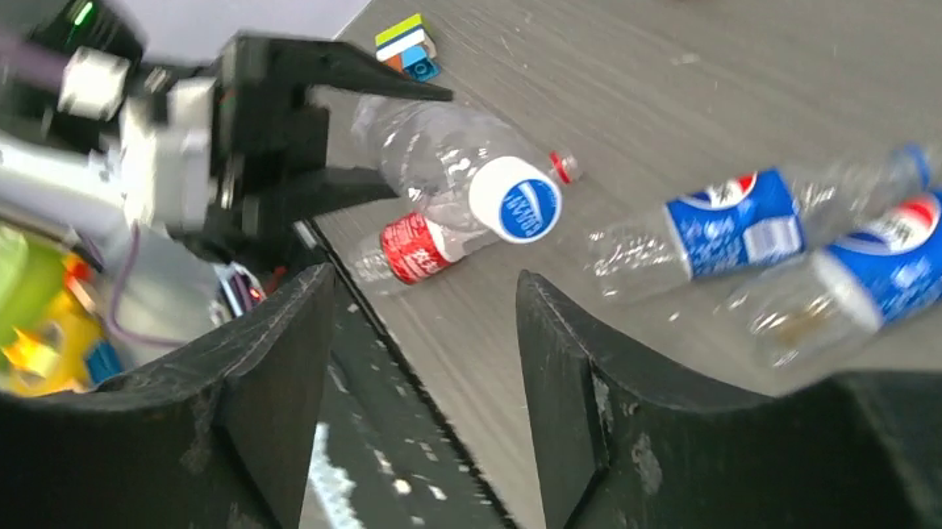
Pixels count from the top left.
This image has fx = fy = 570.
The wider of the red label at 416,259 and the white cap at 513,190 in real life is the red label.
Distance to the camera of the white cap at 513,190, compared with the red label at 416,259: closer.
